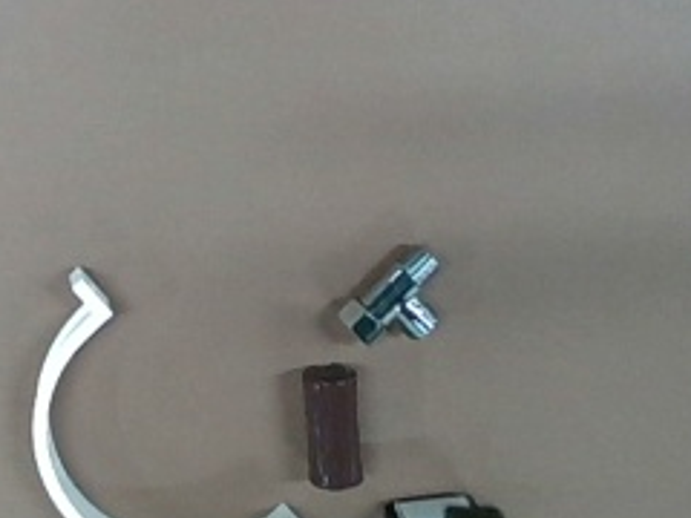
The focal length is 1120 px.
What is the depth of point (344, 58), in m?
0.59
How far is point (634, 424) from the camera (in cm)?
62.3
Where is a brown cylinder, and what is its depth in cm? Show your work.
Pixel: (332, 421)
Endpoints: (328, 367), (336, 487)
Size in pixels = √((336 - 328)² + (487 - 367)²) = 120 px
Real size ≈ 6.5 cm
Distance = focal length × real size / size in pixels = 1120 × 6.5 / 120 = 60.7 cm
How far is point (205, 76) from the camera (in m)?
0.59
